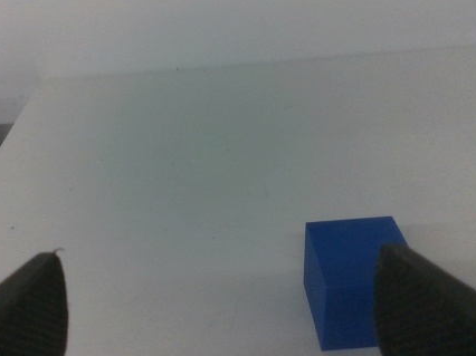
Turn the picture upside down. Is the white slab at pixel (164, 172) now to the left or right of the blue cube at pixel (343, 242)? right
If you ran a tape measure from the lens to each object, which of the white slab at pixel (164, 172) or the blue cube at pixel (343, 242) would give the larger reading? the white slab
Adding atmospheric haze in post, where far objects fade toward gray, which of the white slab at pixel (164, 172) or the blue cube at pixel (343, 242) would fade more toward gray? the white slab
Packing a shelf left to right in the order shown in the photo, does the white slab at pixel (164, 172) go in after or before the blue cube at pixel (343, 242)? before
